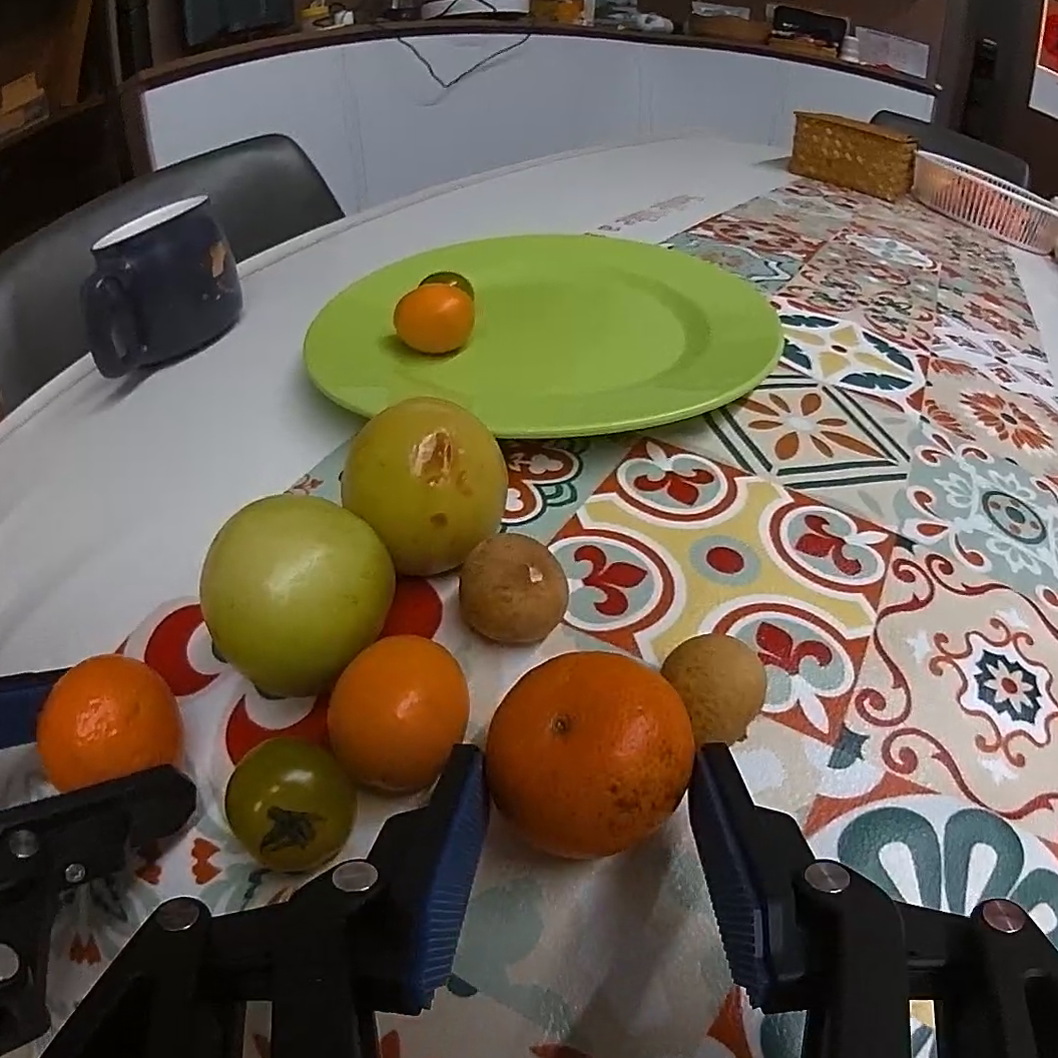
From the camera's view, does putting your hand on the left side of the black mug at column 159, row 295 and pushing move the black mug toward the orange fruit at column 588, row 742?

Yes.

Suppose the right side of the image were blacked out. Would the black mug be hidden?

No.

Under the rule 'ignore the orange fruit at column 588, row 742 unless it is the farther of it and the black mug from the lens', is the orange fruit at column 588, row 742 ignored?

Yes.

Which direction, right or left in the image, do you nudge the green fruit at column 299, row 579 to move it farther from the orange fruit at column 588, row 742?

Left.

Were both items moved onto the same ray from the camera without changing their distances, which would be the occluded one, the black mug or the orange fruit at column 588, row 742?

The black mug.

